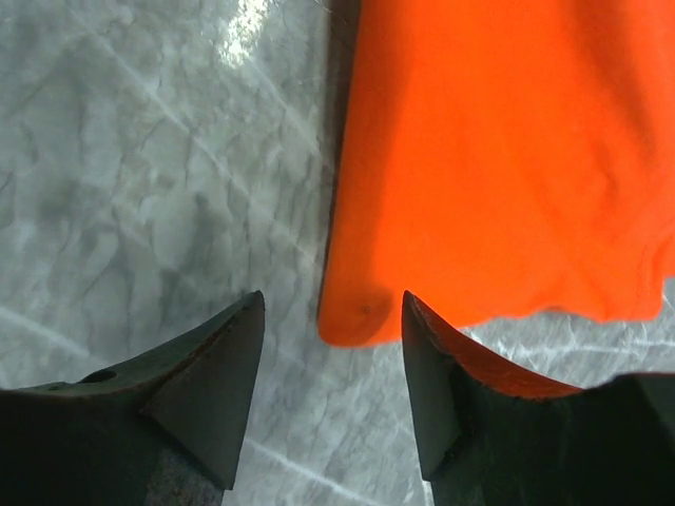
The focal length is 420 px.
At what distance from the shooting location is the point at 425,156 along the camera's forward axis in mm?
159

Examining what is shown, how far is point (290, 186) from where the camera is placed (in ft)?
0.479

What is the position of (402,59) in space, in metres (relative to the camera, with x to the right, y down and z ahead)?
(0.019, -0.064, 0.138)

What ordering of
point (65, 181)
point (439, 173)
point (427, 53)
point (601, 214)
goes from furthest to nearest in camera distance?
point (601, 214) → point (439, 173) → point (427, 53) → point (65, 181)

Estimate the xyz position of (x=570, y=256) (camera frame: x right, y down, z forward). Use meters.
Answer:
(0.117, 0.003, 0.215)

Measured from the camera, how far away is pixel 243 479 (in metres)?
0.186

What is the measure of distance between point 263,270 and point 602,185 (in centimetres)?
17.3

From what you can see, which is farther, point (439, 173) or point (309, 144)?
point (439, 173)

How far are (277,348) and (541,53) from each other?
0.524ft

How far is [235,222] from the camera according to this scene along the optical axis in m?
0.142

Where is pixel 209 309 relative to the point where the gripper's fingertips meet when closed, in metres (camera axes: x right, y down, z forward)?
(-0.044, 0.003, 0.000)

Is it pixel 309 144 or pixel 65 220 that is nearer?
pixel 65 220

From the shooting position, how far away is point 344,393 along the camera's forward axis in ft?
0.633

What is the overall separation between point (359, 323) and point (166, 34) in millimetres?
124

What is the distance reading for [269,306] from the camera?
160 millimetres

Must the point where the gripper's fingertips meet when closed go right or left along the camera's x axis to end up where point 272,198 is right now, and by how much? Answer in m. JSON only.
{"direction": "left", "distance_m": 0.020}

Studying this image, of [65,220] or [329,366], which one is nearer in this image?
[65,220]

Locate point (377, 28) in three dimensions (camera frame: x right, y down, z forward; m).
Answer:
(0.010, -0.071, 0.133)

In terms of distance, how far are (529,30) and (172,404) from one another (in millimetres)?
174

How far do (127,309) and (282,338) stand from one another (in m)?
0.058

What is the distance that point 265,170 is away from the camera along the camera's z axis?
0.460 ft

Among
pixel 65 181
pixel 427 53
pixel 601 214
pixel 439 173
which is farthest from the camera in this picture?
pixel 601 214

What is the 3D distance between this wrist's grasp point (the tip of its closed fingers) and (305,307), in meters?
0.021

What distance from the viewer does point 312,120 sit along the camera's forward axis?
0.463 feet

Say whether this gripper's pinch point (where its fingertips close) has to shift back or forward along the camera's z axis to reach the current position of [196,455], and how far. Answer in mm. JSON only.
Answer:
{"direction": "back", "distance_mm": 66}

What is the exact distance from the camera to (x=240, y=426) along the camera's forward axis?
4.59 inches

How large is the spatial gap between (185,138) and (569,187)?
172mm
